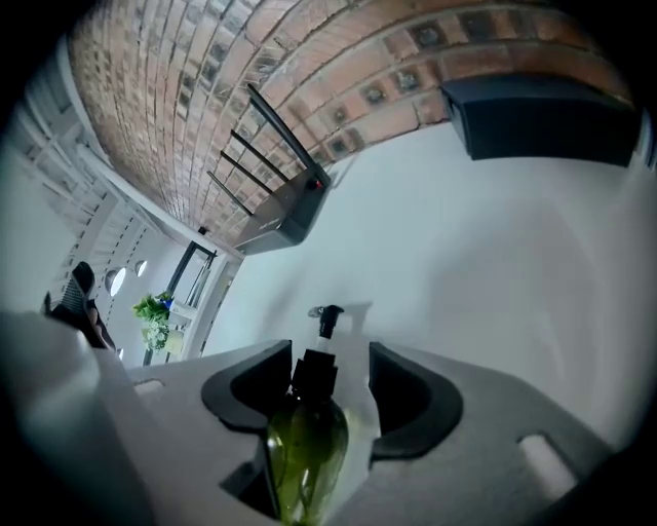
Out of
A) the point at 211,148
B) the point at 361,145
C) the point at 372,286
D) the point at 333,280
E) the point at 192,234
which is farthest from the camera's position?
the point at 192,234

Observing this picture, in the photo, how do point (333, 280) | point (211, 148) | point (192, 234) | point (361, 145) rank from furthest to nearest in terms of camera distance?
1. point (192, 234)
2. point (211, 148)
3. point (361, 145)
4. point (333, 280)

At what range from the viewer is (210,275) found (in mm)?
662

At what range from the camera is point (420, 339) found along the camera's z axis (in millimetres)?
90

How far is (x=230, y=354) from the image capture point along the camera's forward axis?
0.073 metres

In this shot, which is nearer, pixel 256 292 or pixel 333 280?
pixel 333 280

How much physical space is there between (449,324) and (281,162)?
0.500 meters

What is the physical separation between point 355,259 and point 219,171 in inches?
26.55

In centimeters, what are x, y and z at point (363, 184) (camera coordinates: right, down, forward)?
(5.2, -12.3, 21.8)

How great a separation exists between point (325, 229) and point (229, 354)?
7.23 inches

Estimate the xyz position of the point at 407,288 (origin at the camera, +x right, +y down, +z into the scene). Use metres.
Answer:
(0.060, 0.018, 0.113)

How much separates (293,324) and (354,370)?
88mm

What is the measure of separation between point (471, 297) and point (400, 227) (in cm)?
8.9

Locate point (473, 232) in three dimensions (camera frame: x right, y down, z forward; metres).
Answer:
(0.114, -0.026, 0.096)

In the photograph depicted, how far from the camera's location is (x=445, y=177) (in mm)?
135

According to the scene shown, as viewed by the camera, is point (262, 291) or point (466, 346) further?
point (262, 291)

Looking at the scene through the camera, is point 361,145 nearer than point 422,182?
No

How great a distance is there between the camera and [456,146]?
0.464ft

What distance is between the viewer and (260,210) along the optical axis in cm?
35.6

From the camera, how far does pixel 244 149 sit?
1.206ft

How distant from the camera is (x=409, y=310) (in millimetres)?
104

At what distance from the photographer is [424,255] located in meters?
0.116

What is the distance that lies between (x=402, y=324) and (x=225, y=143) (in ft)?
2.034
